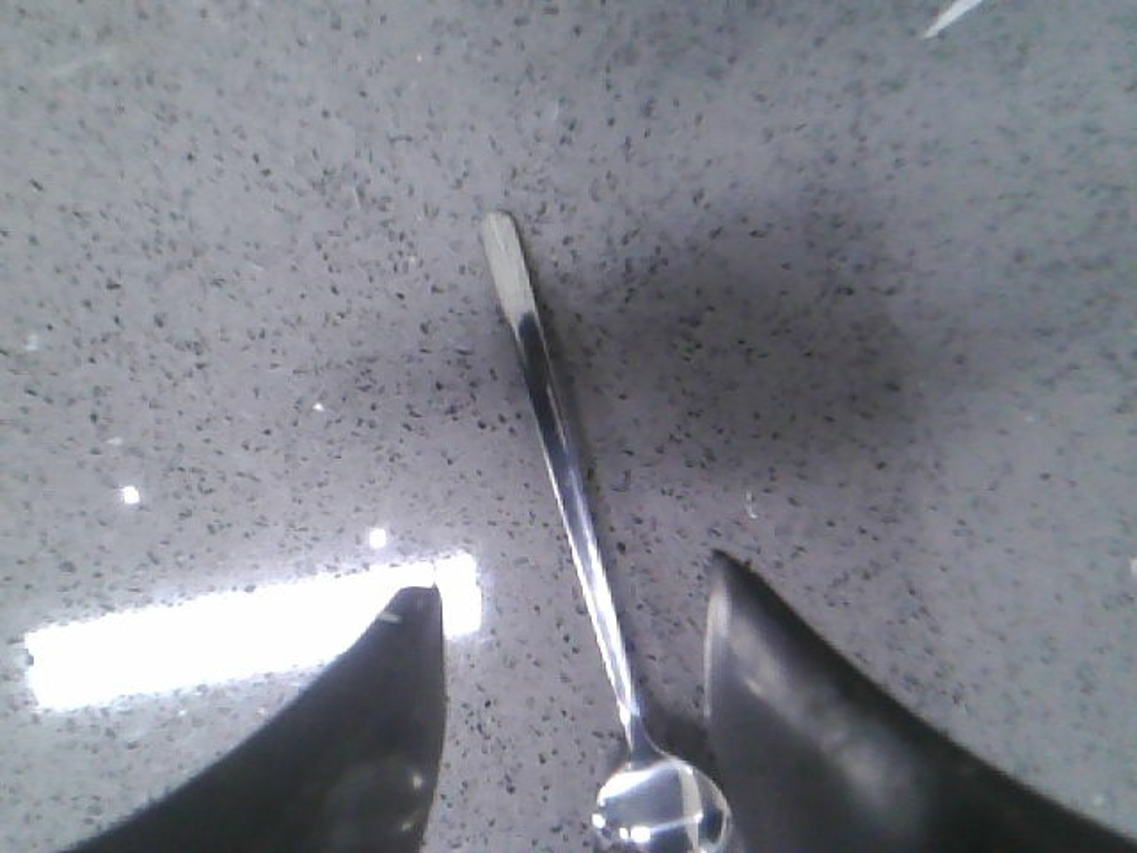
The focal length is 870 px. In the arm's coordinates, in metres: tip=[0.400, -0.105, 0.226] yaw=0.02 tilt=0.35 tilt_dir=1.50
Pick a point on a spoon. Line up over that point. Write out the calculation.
Spoon: pixel (576, 516)
Going straight down, the gripper lands at: (567, 524)
Error right in the image: about 0.002 m
Error up in the image: about 0.002 m
Image right, in the arm's axes = (cos(yaw), sin(yaw)) = (cos(0.02), sin(0.02)) = (1.000, 0.020)
Image up, in the arm's axes = (-sin(yaw), cos(yaw)) = (-0.020, 1.000)
Move = error right * image right + error up * image up = 0.002 * (1.000, 0.020) + 0.002 * (-0.020, 1.000) = (0.002, 0.002) m
New position = tip + move = (0.400, -0.105) + (0.002, 0.002) = (0.402, -0.103) m
Length of the move = sqrt(0.002^2 + 0.002^2) = 0.003 m
Lined up already (within 0.02 m)? 0.003 < 0.02, so yes
